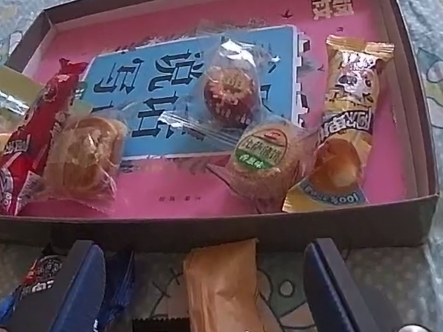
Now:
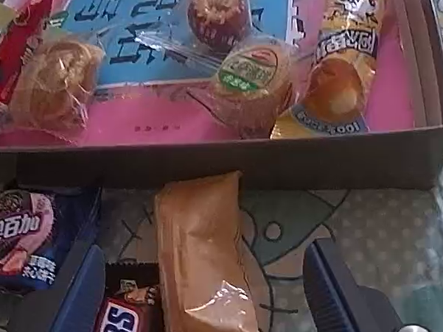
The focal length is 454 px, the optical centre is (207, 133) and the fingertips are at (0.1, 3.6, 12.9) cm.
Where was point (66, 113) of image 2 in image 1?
[97, 185]
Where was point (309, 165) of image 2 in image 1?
[316, 231]
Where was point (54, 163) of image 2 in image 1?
[87, 230]
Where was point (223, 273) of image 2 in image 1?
[246, 325]
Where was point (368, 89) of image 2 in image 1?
[365, 163]
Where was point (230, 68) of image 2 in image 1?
[245, 148]
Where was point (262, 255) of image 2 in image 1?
[277, 309]
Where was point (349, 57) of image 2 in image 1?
[349, 136]
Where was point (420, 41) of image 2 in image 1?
[411, 116]
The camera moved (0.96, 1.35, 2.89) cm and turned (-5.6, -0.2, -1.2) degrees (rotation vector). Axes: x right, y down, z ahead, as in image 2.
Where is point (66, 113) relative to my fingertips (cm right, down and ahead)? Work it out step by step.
Same point in image 1: (97, 185)
Lens distortion: small
Corrected for the turn = (97, 185) rotated by (5.6, 0.2, 1.2) degrees = (99, 138)
Disparity in x = 99 - 66 = 33 px
Pixels from centre = 99 - 207 = -108 px
Depth = (focal length × move right - pixels from centre × move ahead) / disparity = (454 × 0.96 - (-108) × 2.89) / 33 = (435.84 - (-312.12)) / 33 = 747.96 / 33 = 22.7 cm
Right of the camera ≈ -7.3 cm
Down from the camera ≈ -1.0 cm
Offset = (right, down, depth) - fingertips = (-7.3, -1.0, 22.7) - (0.1, 3.6, 12.9) = (-7.4, -4.6, 9.8) cm
Would closing now pinch that exact spot? no
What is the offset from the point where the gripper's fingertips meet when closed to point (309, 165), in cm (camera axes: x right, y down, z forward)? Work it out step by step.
Same point in image 1: (316, 231)
Lens distortion: too large to triangulate
Estimated depth ≈ 16.4 cm
Right of the camera = (x - centre x) × depth / focal length = (309 - 207) × 16.4 / 454 = 3.7 cm
Down from the camera = (y - centre y) × depth / focal length = (165 - 133) × 16.4 / 454 = 1.2 cm
Offset = (right, down, depth) - fingertips = (3.7, 1.2, 16.4) - (0.1, 3.6, 12.9) = (3.6, -2.4, 3.5) cm
Would closing now pinch that exact spot? no
